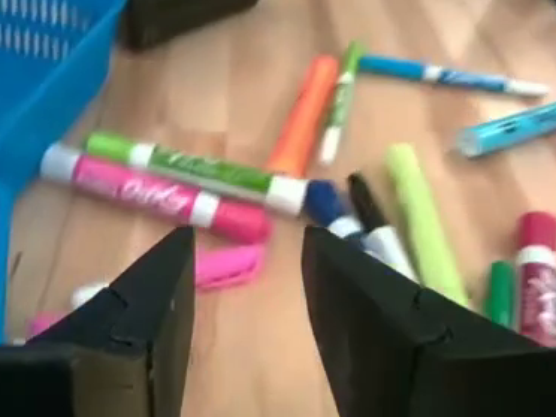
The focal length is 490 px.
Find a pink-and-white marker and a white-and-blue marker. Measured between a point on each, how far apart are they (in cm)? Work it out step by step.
Pink-and-white marker: pixel (130, 186), depth ~ 24.3 cm
White-and-blue marker: pixel (402, 69), depth ~ 34.8 cm
Difference in the image plane ~ 19.6 cm
Depth difference = 34.8 - 24.3 = 10.5 cm
Total distance = sqrt(difference in the image plane**2 + depth difference**2) = sqrt(19.6**2 + 10.5**2) = 22.2 cm
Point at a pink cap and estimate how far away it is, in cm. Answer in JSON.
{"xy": [538, 223], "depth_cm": 24.6}
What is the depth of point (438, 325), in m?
0.063
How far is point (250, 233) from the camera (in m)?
0.234
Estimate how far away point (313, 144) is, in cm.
29.2
